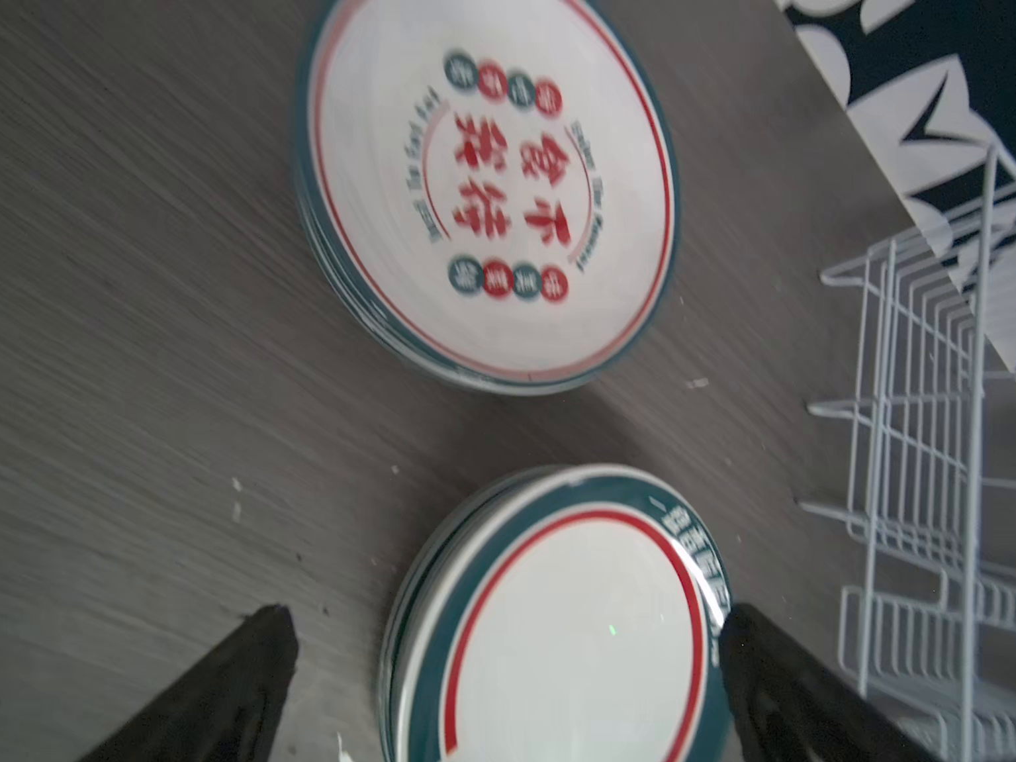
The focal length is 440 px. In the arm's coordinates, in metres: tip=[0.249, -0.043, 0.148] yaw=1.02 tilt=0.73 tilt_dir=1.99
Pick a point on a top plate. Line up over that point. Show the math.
Top plate: pixel (492, 169)
Spot straight below the gripper: (372, 524)
Offset right in the image ≈ 0.045 m
Offset up in the image ≈ 0.162 m
Image right, in the arm's axes = (cos(yaw), sin(yaw)) = (cos(1.02), sin(1.02)) = (0.523, 0.852)
Image up, in the arm's axes = (-sin(yaw), cos(yaw)) = (-0.852, 0.523)
Move = offset right × image right + offset up × image up = 0.045 × (0.523, 0.852) + 0.162 × (-0.852, 0.523) = (-0.114, 0.123) m
Goal = tip + move = (0.249, -0.043) + (-0.114, 0.123) = (0.135, 0.080) m
Distance to move = √((-0.114)² + 0.123²) = 0.168 m
Already lined up (within 0.02 m)? 0.168 ≥ 0.02, so no
